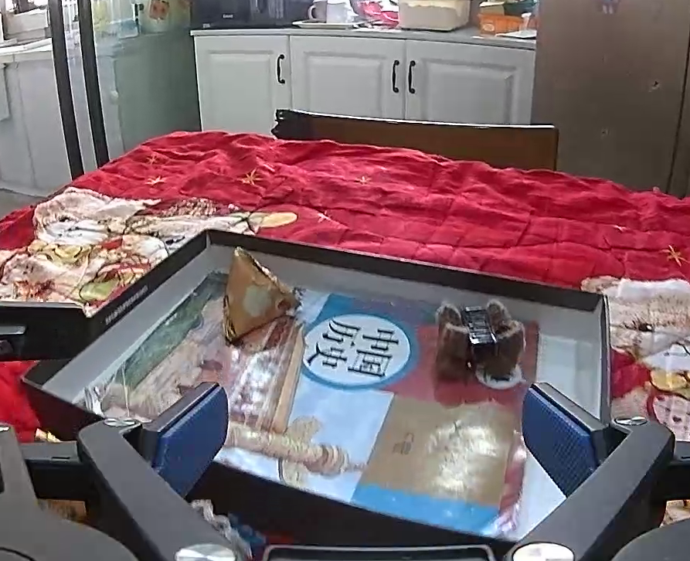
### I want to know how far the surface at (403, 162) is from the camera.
685 millimeters

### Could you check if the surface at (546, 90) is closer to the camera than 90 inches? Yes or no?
Yes

